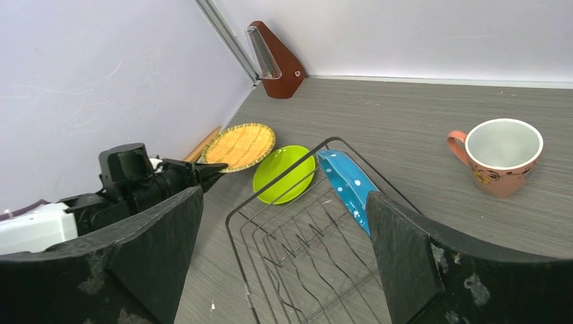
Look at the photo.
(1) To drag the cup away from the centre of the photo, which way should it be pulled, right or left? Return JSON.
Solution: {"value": "right"}
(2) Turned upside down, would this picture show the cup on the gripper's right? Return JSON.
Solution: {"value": "no"}
